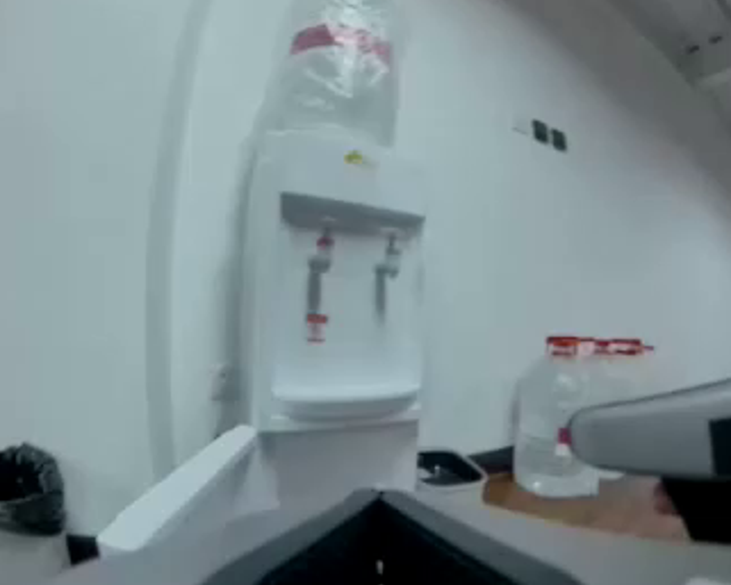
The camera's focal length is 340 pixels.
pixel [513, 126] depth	122.0 cm
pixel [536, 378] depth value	102.9 cm
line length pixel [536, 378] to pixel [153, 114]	123.1 cm
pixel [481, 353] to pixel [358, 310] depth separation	53.8 cm
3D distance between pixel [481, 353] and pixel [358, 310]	68.4 cm
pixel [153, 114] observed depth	55.3 cm
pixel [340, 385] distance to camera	50.1 cm
